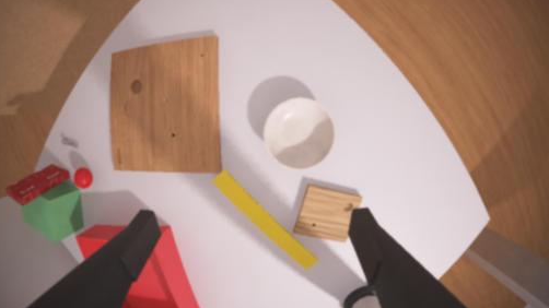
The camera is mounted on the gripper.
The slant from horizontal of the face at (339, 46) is 0 degrees.
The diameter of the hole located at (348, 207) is 1.6 centimeters.
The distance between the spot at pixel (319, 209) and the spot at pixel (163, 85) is 32.1 centimeters.
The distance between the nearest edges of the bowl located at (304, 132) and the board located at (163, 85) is 7.3 centimeters.
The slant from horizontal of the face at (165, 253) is 90 degrees.
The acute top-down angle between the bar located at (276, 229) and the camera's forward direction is 47 degrees.
